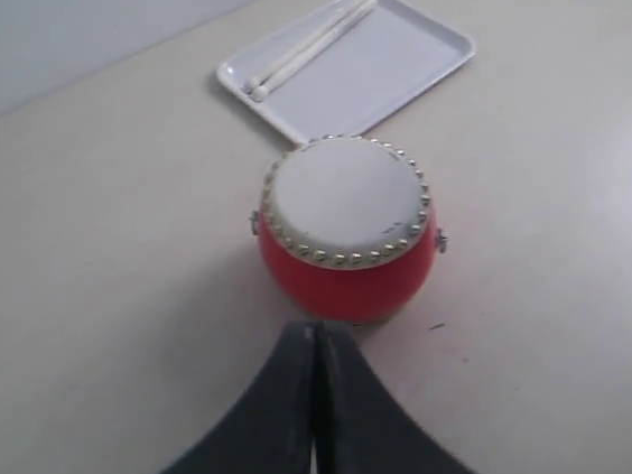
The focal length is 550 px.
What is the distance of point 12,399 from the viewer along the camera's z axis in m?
0.429

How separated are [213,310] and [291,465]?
1.322ft

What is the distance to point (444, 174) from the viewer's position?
1.743 ft

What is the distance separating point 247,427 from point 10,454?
41.1 cm

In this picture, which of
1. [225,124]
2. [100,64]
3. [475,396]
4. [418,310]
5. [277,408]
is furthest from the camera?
[100,64]

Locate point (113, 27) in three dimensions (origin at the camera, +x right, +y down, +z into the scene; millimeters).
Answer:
(-226, -235, 613)

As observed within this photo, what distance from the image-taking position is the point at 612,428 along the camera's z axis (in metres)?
0.392

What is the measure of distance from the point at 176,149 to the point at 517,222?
1.117 ft

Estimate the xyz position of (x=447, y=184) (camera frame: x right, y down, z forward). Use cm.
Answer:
(12.5, -5.0, 52.4)

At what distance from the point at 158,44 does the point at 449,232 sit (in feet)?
1.389

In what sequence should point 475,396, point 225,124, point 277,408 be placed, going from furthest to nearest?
point 225,124
point 475,396
point 277,408

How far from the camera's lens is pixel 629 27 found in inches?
25.38

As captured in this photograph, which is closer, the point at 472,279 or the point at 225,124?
the point at 472,279

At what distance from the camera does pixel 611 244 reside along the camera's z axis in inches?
18.76

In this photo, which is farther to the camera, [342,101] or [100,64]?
[100,64]

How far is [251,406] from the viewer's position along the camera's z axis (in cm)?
8.3

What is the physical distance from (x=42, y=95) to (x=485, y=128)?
488 mm

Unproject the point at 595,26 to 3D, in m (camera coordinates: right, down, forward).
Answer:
(0.330, -0.249, 0.649)

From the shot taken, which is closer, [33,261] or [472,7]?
[33,261]

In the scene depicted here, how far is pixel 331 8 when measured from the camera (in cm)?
67.8

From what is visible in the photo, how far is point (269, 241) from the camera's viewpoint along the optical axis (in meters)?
0.397

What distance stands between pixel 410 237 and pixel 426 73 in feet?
0.996

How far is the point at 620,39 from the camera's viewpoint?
63.3 cm
